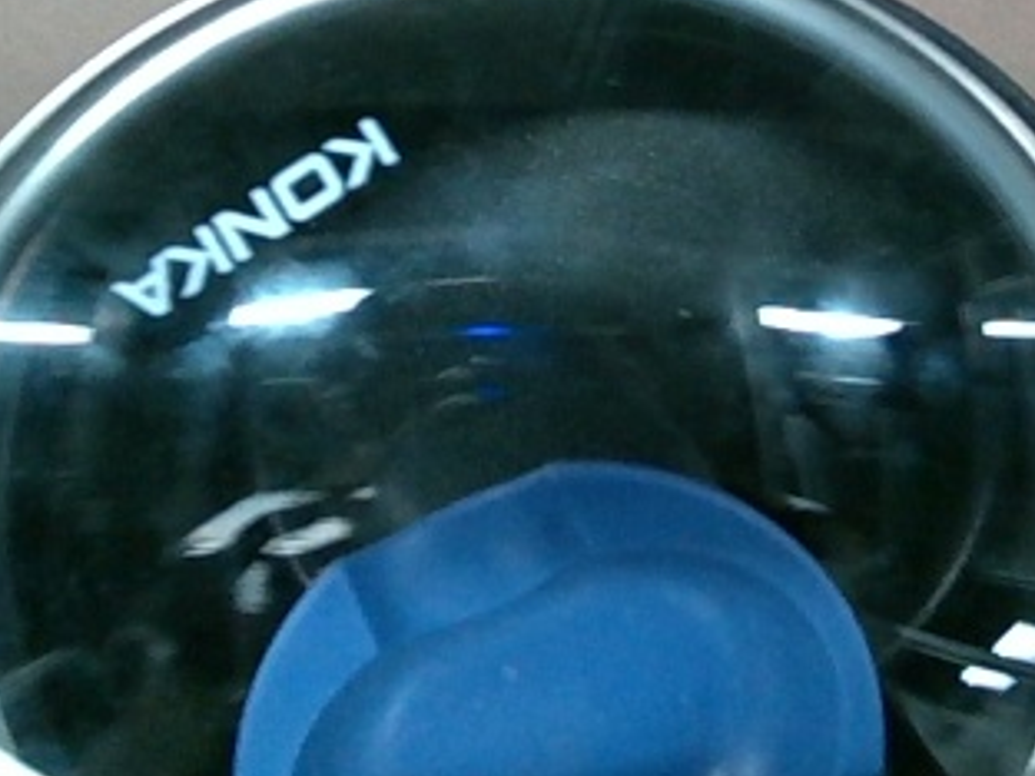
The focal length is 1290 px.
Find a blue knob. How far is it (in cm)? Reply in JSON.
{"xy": [565, 737], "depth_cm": 11.6}
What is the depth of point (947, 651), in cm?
16.6
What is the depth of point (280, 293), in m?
0.161
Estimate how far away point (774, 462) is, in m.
0.164
